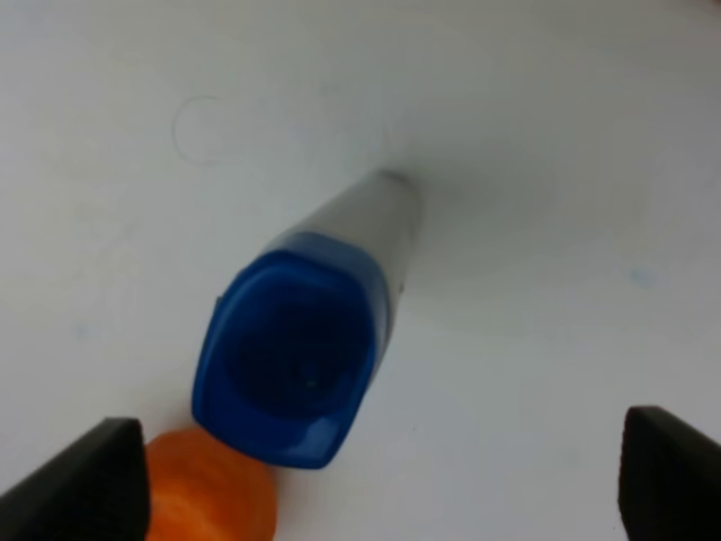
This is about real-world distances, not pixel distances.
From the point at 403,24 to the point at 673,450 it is 21.4 centimetres.
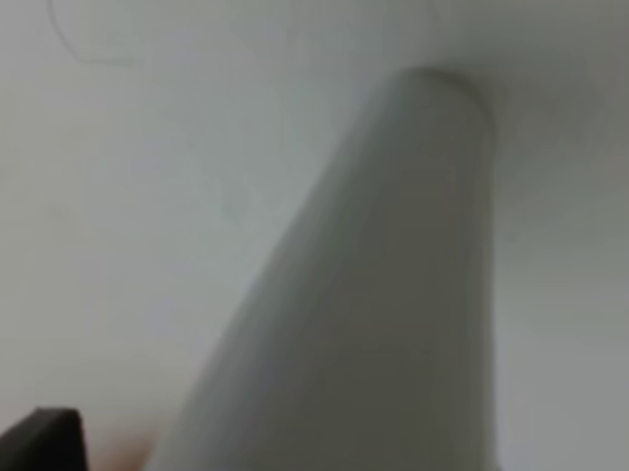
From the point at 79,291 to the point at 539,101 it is 12.8 centimetres.
